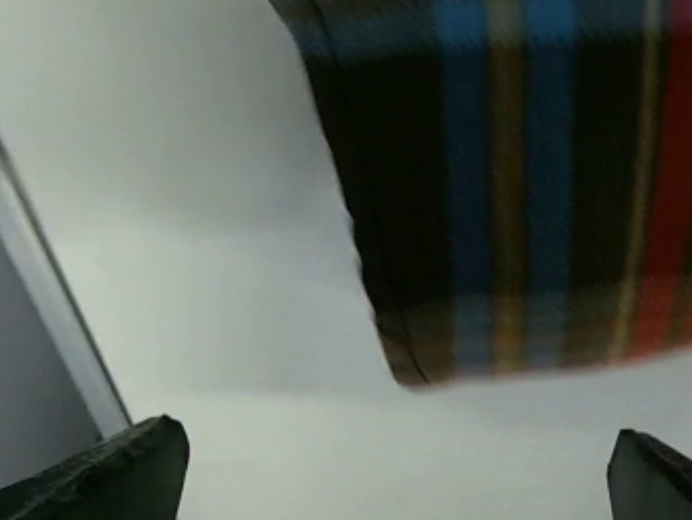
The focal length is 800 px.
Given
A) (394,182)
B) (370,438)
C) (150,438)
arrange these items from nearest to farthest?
(150,438) → (394,182) → (370,438)

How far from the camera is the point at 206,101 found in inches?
6.60

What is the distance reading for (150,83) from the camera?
16.8cm

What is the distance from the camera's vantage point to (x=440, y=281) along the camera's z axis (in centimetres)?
17.3

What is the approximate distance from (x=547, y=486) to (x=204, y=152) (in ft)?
0.41

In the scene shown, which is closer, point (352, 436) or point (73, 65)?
point (73, 65)

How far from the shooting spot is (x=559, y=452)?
0.662ft

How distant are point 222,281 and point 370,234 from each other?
1.62 inches

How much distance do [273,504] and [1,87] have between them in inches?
5.24

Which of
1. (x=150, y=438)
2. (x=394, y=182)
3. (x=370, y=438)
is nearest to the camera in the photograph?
(x=150, y=438)

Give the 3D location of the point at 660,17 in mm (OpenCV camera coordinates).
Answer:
(54, -41, 136)

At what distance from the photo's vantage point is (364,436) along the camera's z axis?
0.696 ft

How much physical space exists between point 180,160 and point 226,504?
0.375 feet

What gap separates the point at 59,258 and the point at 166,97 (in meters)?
0.06

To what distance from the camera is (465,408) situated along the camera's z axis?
0.656ft

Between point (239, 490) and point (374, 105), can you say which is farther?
point (239, 490)

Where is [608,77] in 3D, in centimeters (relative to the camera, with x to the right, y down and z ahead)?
(4.7, -3.3, 14.3)

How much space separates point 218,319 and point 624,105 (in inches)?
4.23

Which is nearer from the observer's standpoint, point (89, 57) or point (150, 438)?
point (150, 438)

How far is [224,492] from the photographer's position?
0.774ft

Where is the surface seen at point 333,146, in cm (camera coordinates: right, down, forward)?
(-0.2, -2.2, 16.3)

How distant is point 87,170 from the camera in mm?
182

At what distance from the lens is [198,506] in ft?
0.79
